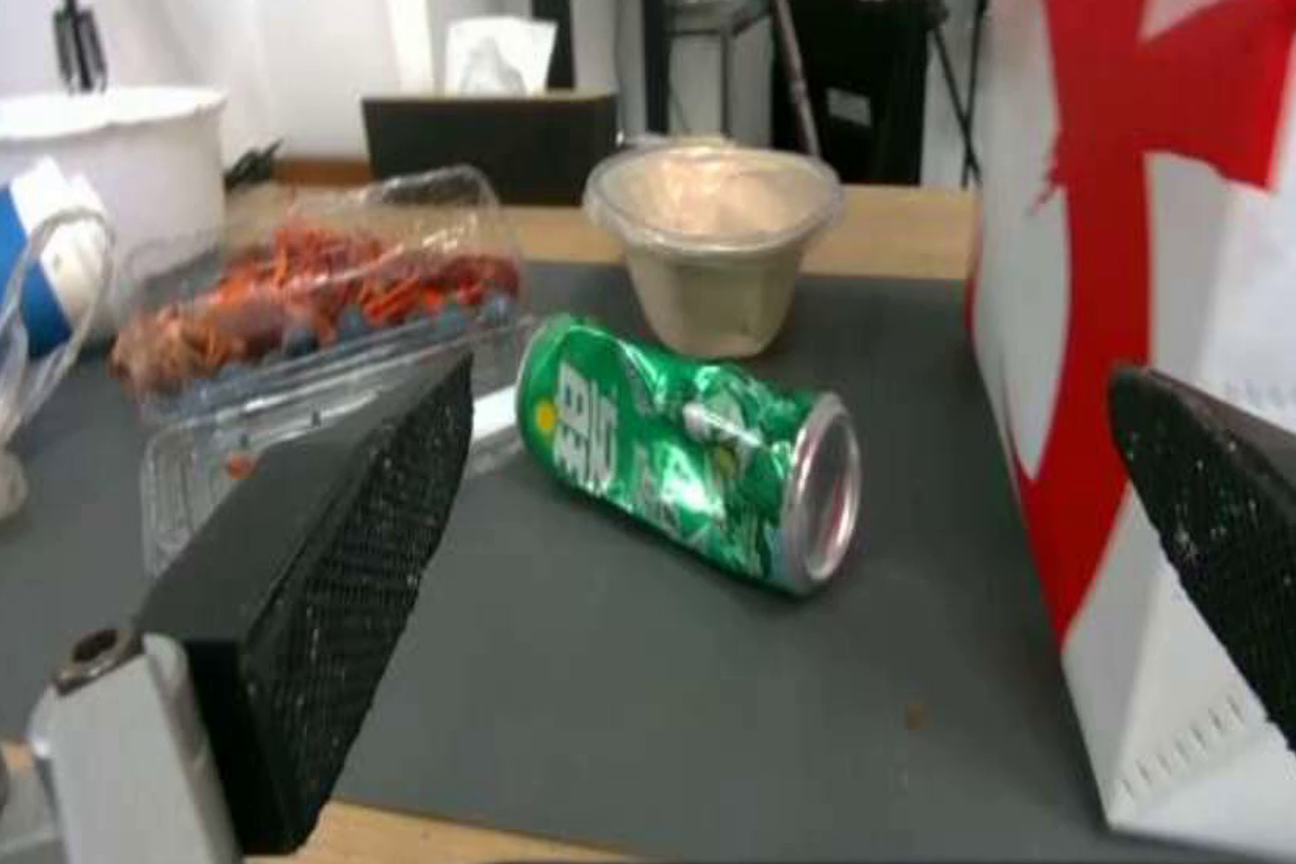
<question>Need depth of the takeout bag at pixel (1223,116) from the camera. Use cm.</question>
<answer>about 16.0 centimetres</answer>
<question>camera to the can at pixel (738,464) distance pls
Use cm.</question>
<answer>about 29.3 centimetres</answer>
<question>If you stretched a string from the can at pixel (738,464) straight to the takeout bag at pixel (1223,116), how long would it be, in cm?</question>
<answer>about 18.2 centimetres</answer>
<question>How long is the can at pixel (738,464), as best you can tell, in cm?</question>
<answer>about 16.1 centimetres</answer>
